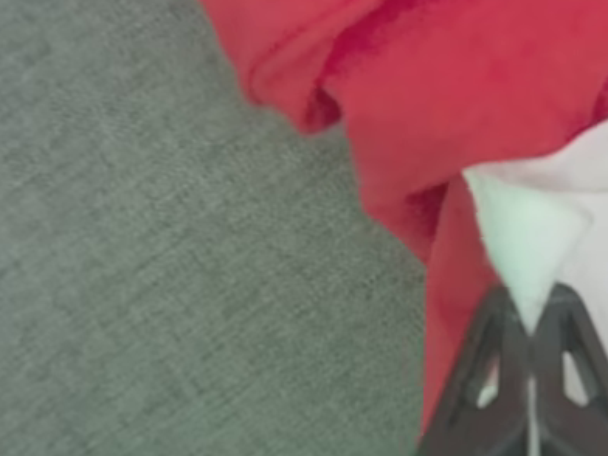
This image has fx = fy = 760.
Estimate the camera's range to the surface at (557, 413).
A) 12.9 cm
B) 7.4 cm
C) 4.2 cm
B
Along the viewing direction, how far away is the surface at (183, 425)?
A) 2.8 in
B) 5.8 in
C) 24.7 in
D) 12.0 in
B
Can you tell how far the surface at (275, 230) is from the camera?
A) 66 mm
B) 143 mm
B
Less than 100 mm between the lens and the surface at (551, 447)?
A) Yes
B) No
A
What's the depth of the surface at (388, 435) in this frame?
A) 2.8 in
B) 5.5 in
B
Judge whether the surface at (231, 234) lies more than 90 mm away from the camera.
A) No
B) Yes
B
